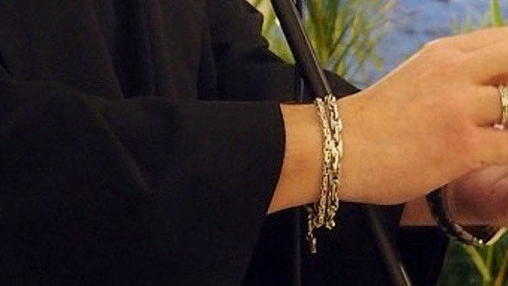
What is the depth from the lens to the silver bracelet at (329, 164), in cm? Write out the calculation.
Opposite edges: (325, 95), (315, 251)
Actual size across the line of sight ≈ 9.3 cm
Apparent size = sqrt((325 - 315)^2 + (251 - 95)^2) = 156 px
Focal length ≈ 2520 px
Distance from the camera = focal length * actual size / apparent size = 2520 * 9.3 / 156 = 150.2 cm
